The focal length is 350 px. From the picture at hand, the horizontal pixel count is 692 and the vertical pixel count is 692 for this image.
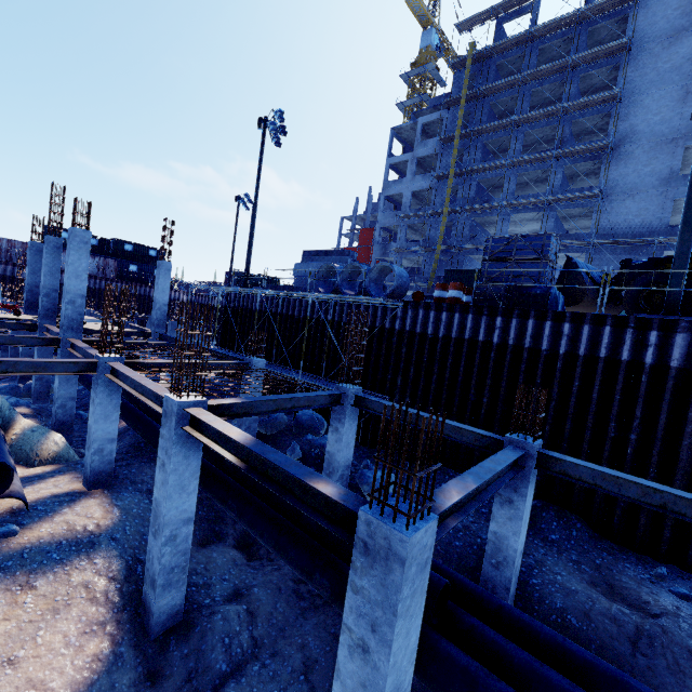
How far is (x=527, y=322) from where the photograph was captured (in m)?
11.3

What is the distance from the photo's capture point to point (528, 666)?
17.1 feet

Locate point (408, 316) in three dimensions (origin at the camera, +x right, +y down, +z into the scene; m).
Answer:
(2.54, -1.22, 14.16)

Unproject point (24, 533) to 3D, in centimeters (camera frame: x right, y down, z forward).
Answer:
(-720, 420, 775)

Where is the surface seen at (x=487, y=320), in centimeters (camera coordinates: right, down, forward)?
(495, -89, 1213)

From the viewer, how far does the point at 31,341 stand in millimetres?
12547

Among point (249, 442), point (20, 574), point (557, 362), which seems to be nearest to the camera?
point (249, 442)

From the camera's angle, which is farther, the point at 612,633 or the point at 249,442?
the point at 612,633

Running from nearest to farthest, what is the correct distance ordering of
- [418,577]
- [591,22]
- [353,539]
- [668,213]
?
[418,577], [353,539], [668,213], [591,22]

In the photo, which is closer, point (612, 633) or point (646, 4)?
point (612, 633)

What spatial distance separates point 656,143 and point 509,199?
11022 millimetres

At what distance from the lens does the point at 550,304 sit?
38.6ft

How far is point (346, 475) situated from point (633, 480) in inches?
278

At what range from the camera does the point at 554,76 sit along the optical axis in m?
32.2

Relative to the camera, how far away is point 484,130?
35.6m

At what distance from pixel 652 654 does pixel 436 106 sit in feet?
176

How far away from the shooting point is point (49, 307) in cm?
1639

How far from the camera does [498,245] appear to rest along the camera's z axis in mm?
12875

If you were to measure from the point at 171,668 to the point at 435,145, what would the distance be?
4672 cm

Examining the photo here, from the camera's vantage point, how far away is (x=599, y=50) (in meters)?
29.0

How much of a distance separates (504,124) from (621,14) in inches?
433

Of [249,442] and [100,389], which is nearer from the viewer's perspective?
[249,442]

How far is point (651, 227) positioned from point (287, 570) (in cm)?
3518
